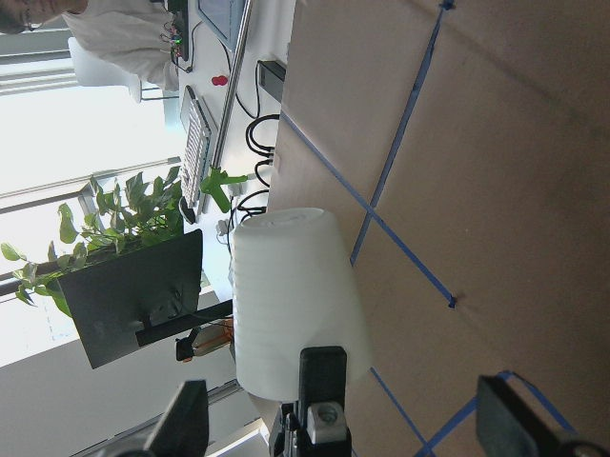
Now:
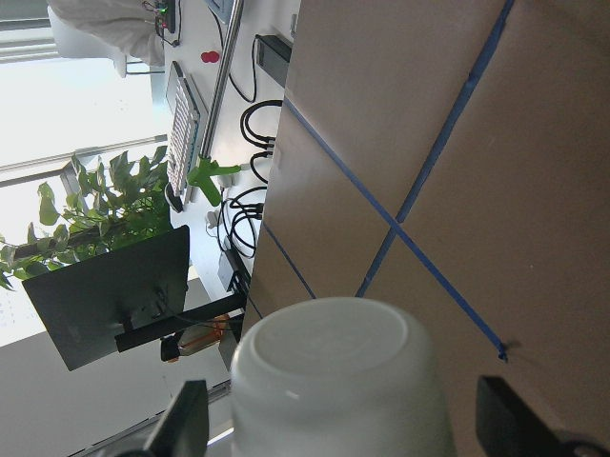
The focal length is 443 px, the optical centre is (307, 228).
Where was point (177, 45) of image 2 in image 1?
[190, 71]
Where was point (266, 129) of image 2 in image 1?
[268, 140]
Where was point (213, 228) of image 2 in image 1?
[224, 236]
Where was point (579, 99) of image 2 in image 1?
[485, 100]
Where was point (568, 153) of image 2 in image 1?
[482, 140]
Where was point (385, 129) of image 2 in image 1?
[358, 132]
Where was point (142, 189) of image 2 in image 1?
[156, 208]
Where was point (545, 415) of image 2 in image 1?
[488, 353]
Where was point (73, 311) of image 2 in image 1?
[99, 308]
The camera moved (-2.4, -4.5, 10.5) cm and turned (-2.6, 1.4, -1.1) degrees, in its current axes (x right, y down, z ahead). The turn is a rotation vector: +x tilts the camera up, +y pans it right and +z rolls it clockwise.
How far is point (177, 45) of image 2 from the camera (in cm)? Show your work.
In image 1: (190, 71)
Lens distortion: small
Without the rotation = (190, 71) rotated by (2.6, -1.4, 1.1) degrees = (179, 44)
Shift in x = 179 - 177 = 2 px, too small to triangulate
Estimated depth: about 106.2 cm
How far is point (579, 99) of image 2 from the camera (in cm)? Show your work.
In image 1: (485, 100)
Lens distortion: small
Without the rotation = (485, 100) rotated by (2.6, -1.4, 1.1) degrees = (478, 83)
Shift in x = 478 - 579 = -101 px
Pixels from centre = 478 - 307 = 171 px
Depth = (focal length * move right - pixels from centre * move ahead) / shift = (443 * (-2.4) - 171 * 10.5) / (-101) = (-1063.2 - 1795.5) / (-101) = -2858.7 / (-101) = 28.3 cm
